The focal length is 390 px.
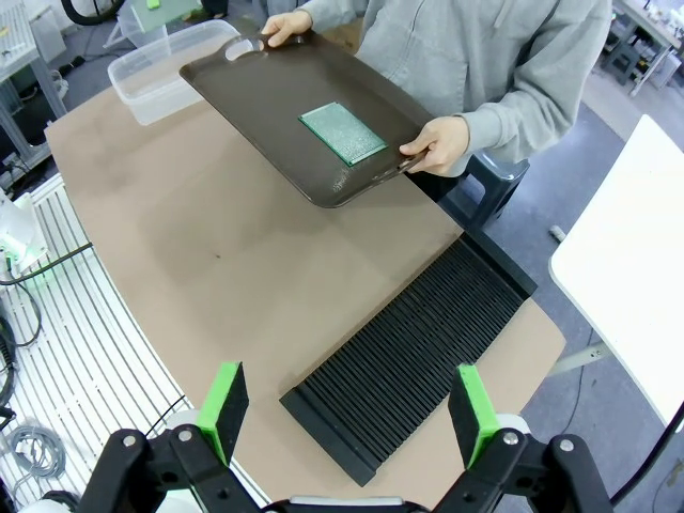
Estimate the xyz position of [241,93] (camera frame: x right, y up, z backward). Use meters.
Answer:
(-0.176, 0.299, -0.609)

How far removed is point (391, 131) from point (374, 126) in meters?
0.031

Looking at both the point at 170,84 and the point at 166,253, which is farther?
the point at 170,84

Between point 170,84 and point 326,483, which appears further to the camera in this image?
point 170,84

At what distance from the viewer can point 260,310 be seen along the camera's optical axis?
0.634 metres

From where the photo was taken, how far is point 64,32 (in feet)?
6.525

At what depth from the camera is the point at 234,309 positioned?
24.78 inches

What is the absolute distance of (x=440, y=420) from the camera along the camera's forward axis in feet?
1.928

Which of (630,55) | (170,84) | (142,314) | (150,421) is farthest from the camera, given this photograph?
(630,55)

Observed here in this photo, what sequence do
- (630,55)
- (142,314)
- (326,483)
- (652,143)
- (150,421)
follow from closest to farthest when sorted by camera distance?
(326,483) → (142,314) → (150,421) → (652,143) → (630,55)

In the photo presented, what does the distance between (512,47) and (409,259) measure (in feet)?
1.453

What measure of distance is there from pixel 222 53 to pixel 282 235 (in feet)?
1.237

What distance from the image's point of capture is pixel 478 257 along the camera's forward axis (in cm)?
71.1

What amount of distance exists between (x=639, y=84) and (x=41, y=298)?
14.621 ft

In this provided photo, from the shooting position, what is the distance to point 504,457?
8.4cm

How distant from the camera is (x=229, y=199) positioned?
0.716 m

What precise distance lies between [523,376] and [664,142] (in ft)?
4.107

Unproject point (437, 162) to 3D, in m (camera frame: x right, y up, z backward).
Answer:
(0.145, 0.156, -0.559)

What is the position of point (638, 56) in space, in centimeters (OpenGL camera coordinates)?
(282.0, 199.0, -245.2)

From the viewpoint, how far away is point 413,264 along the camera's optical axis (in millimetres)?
711

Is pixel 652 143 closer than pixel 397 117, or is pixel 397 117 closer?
pixel 397 117

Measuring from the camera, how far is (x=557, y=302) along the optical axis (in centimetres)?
169.4

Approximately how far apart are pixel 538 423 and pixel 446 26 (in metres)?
1.555
